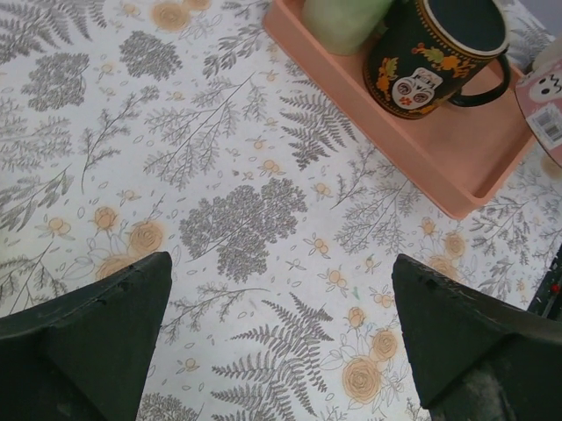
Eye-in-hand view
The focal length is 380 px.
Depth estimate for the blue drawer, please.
This image doesn't seem to have a blue drawer in it.
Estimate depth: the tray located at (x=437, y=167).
The depth is 16.1 inches.
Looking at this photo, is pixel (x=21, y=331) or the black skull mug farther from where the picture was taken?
I'd go with the black skull mug.
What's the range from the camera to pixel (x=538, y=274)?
Depth: 17.7 inches.
